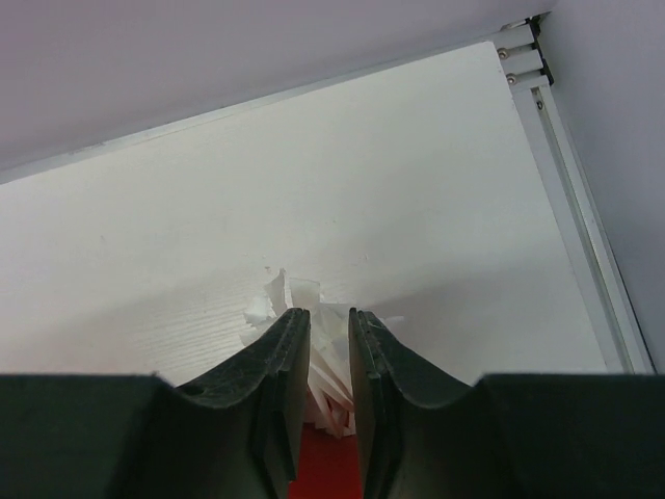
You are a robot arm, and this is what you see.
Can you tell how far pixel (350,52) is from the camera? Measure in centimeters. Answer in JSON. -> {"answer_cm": 39.1}
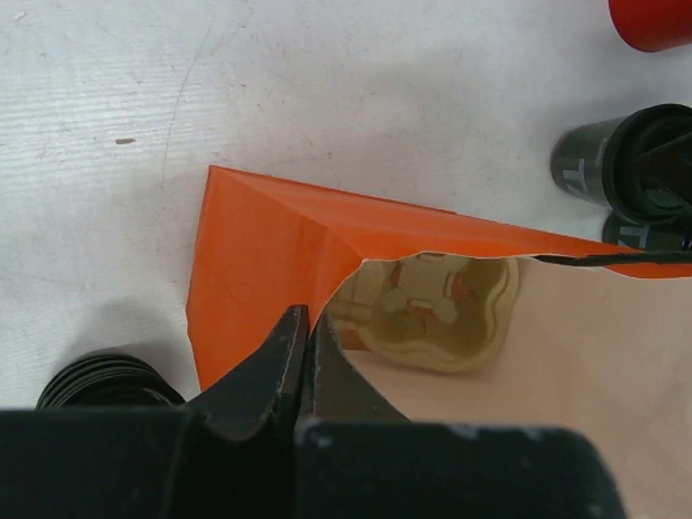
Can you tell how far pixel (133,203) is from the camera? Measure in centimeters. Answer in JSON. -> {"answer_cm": 34.9}
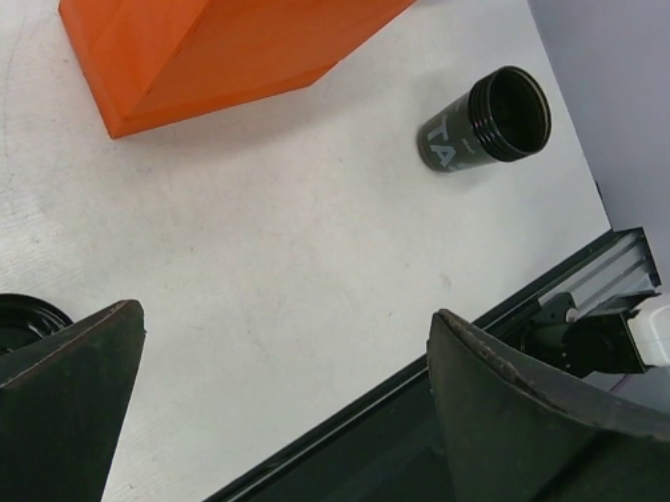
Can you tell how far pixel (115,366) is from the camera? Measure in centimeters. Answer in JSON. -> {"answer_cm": 12.5}
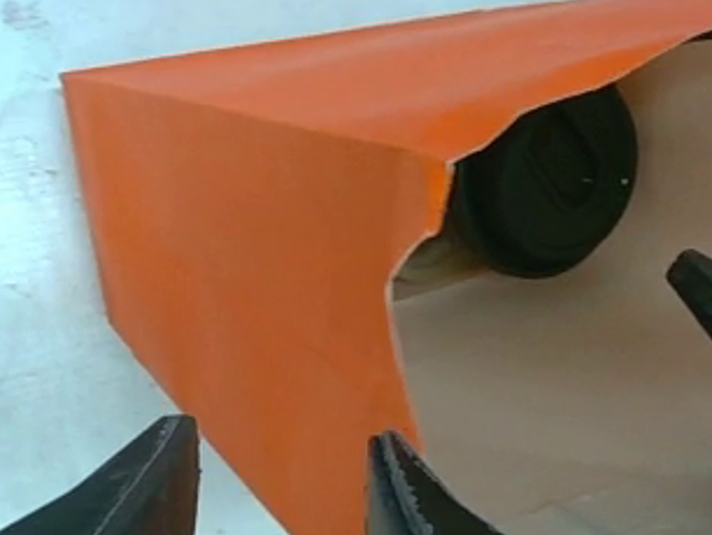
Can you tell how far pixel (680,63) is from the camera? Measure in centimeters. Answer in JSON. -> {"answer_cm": 35.2}
